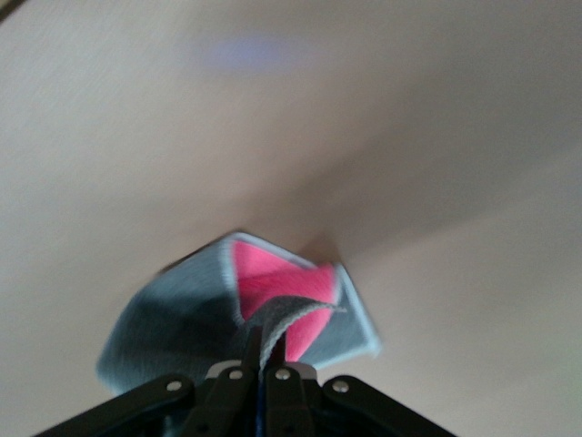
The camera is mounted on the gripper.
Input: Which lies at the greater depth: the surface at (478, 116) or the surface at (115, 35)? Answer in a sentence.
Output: The more distant is the surface at (478, 116).
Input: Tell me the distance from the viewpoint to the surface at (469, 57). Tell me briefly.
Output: 16.4 cm or so.
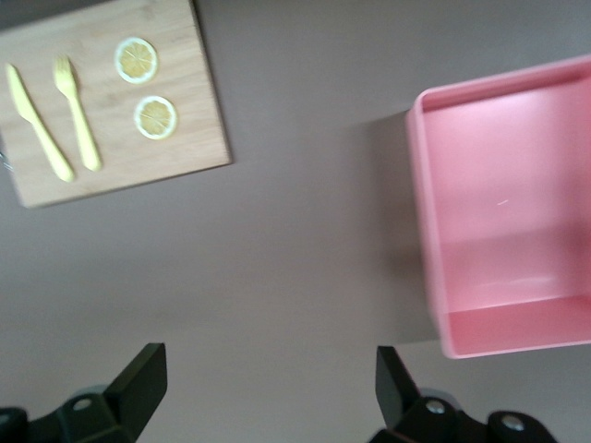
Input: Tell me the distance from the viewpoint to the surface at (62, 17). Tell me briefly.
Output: 48.6 cm or so.
